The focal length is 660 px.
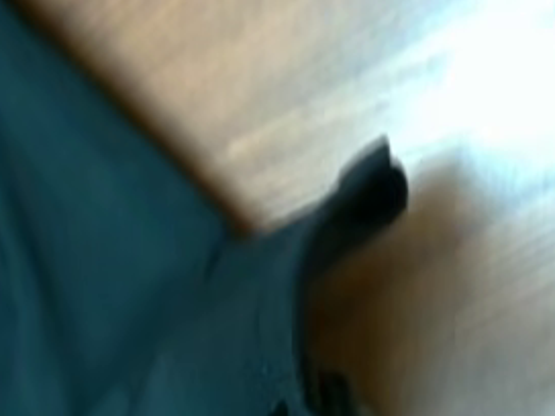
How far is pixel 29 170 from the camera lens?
31.6cm

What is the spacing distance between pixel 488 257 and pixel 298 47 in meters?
0.118

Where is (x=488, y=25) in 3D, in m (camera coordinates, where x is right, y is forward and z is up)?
(0.082, 0.250, 0.071)

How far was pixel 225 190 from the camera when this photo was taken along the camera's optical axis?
0.981 feet

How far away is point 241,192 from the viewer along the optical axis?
0.970 feet

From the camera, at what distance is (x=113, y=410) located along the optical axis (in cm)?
29.7

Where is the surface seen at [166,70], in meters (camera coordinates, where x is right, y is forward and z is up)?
(-0.051, 0.310, 0.064)

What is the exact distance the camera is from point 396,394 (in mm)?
269

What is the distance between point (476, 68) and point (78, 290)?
0.200 metres

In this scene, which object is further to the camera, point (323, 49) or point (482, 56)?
point (323, 49)

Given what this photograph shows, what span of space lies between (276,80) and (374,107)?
0.150ft

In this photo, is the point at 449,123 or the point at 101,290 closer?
the point at 449,123

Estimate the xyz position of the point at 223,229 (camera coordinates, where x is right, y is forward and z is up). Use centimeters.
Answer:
(-2.3, 28.7, -0.9)

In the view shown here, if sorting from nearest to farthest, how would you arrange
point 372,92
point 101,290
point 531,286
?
point 531,286 < point 372,92 < point 101,290

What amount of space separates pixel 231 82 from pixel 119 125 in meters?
0.055

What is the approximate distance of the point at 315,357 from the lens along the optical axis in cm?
28.3

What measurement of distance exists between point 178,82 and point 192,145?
30 millimetres

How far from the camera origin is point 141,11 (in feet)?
1.031

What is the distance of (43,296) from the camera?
0.316m

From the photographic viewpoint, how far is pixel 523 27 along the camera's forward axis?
245mm

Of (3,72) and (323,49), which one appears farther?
(3,72)

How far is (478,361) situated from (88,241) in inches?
6.93

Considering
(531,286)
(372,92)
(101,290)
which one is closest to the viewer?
(531,286)
